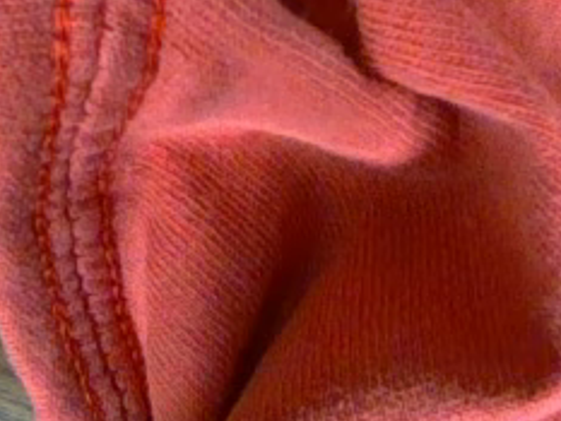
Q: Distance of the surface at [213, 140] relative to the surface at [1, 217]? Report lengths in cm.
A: ~2.3 cm
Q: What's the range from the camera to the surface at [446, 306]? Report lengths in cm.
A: About 9.0 cm from the camera.
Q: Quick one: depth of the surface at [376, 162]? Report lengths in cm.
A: That's 8.8 cm.
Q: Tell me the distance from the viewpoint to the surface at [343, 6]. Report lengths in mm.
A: It's about 80 mm away.
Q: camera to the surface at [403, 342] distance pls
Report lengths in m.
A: Somewhere near 0.089 m.
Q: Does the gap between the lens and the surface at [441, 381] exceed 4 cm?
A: Yes.
